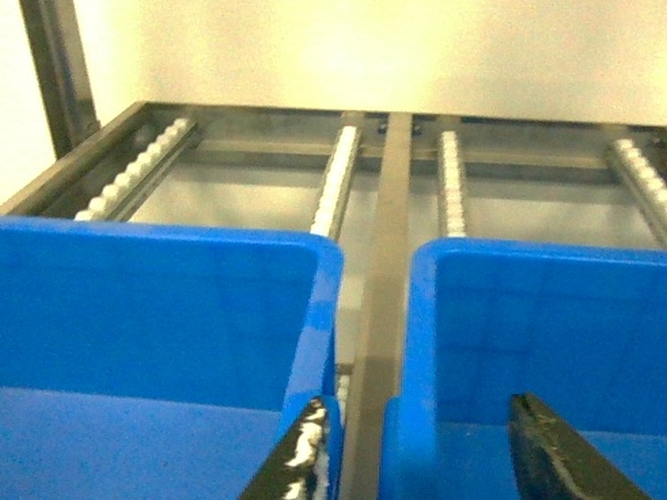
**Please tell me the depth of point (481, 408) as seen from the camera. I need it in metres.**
0.382

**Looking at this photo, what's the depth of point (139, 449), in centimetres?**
39.5

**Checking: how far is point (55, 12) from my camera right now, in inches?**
31.4

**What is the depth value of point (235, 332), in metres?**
0.369

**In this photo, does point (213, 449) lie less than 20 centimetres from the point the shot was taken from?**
no

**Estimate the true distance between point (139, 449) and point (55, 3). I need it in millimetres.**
669

